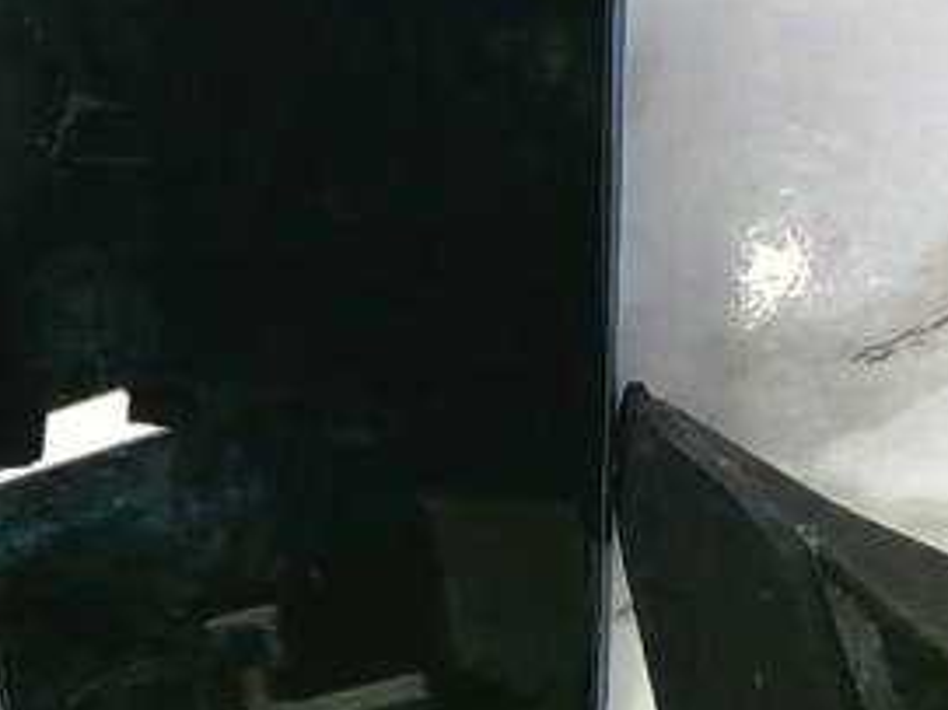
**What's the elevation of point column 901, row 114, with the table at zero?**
approximately 0.0 cm

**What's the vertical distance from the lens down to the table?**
approximately 13.9 cm

